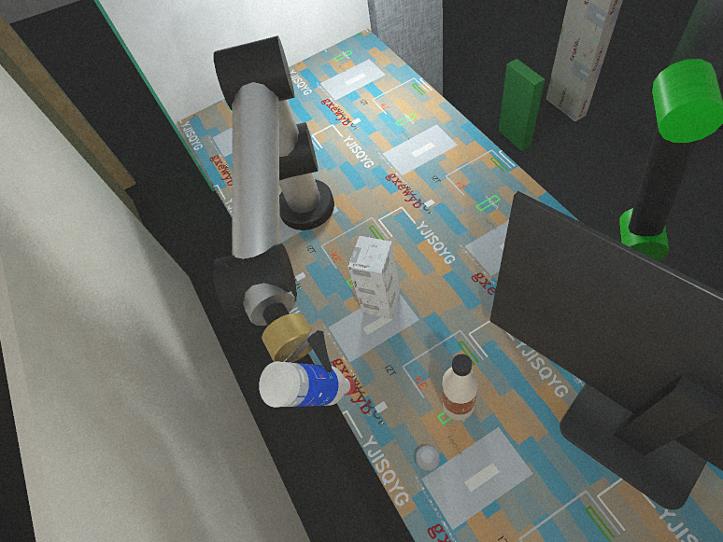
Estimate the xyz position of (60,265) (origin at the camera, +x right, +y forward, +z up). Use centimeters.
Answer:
(-51.9, 85.6, 1.0)

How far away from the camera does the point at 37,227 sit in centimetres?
85.6

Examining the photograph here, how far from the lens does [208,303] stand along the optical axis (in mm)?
1964

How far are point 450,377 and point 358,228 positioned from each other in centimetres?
50.6

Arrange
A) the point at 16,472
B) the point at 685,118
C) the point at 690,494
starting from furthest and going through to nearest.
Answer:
1. the point at 16,472
2. the point at 690,494
3. the point at 685,118

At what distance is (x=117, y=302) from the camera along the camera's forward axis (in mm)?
1028

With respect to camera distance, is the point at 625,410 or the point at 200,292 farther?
the point at 200,292

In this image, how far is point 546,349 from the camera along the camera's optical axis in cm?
86.9

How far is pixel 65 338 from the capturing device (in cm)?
72.8

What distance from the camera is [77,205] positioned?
1.142 meters

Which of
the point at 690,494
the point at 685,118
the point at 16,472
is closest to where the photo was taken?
the point at 685,118

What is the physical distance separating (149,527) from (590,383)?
719mm

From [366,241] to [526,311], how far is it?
1.029ft

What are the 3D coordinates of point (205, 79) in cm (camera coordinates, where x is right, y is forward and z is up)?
(-45.5, 144.2, 55.7)

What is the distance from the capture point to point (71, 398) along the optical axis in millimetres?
650

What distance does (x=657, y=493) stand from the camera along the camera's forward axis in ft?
2.696

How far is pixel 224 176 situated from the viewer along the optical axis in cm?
134.9

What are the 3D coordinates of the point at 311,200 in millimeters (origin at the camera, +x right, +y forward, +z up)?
(-119, 1177, 169)

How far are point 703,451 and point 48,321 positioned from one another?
0.999m

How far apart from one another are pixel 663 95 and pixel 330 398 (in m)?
0.608

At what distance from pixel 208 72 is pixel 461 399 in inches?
46.03

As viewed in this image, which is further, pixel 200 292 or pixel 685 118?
pixel 200 292
